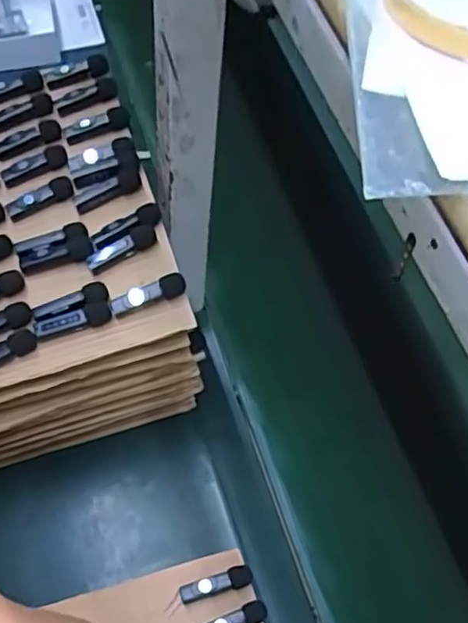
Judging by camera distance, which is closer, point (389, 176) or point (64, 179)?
point (389, 176)

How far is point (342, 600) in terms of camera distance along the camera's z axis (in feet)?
2.42

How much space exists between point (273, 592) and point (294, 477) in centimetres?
22.3

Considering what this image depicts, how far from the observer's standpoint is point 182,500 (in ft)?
2.04

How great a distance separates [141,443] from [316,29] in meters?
0.45

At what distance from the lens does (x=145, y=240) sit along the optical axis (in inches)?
21.88

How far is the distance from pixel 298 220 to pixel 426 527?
39.6cm

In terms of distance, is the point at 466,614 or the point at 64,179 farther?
the point at 466,614

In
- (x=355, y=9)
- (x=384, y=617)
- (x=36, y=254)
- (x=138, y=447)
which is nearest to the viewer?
(x=355, y=9)

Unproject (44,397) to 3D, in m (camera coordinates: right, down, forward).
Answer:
(-0.168, 0.077, 0.537)

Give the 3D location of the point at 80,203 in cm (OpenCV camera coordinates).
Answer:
(-14.0, -9.6, 57.9)

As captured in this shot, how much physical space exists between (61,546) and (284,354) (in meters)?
0.34

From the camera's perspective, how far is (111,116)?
621 mm

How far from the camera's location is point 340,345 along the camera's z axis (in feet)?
2.43

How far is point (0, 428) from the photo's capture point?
549mm

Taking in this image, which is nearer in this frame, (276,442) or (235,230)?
(235,230)

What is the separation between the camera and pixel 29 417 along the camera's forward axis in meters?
0.55

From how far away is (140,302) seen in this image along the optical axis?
520 millimetres

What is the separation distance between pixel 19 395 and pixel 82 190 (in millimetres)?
199

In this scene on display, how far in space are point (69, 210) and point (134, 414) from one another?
209 millimetres

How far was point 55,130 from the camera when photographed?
2.056 ft

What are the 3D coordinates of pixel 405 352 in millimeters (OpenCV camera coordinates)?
(197, 50, 722)

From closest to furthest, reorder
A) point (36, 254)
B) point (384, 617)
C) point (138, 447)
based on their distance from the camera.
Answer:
point (36, 254), point (138, 447), point (384, 617)
